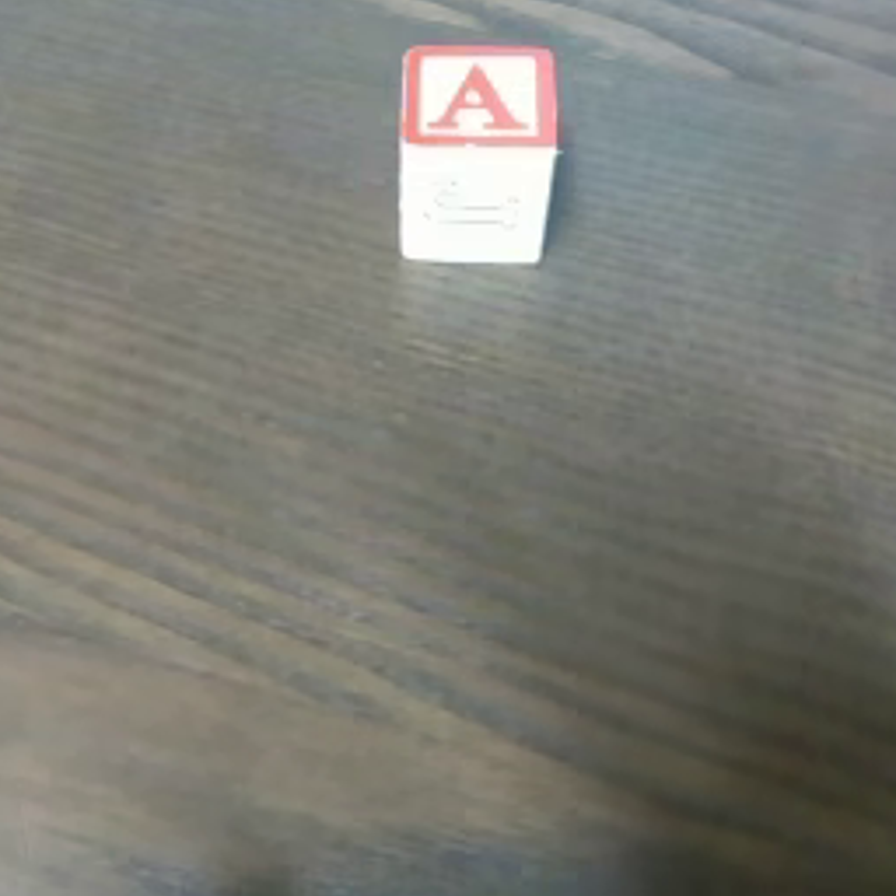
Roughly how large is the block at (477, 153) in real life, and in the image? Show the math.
True span ≈ 4.1 cm
Endpoints: (477, 47), (477, 260)
Span in the image = 260 − 47 = 213 px
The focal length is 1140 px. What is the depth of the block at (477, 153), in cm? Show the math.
Distance = focal length × true span ÷ span in the image = 1140 × 4.1 ÷ 213 = 21.9 cm
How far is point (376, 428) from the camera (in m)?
0.22
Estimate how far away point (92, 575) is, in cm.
20.9
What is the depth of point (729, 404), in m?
0.22
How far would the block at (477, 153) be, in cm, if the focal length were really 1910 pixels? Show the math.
Distance = focal length × true span ÷ span in the image = 1910 × 4.1 ÷ 213 = 36.8 cm
